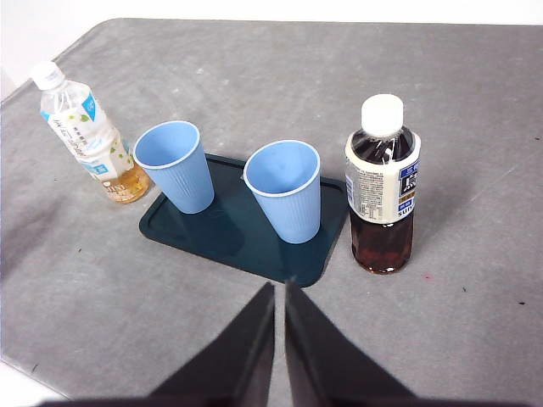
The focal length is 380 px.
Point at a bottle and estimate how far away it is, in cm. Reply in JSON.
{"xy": [382, 152], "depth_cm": 30.0}
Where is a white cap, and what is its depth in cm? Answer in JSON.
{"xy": [382, 109], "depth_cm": 28.6}
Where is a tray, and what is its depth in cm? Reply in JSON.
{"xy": [232, 233], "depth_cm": 49.2}
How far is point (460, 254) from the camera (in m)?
0.423
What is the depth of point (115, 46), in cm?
88.5
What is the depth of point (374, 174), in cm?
30.6
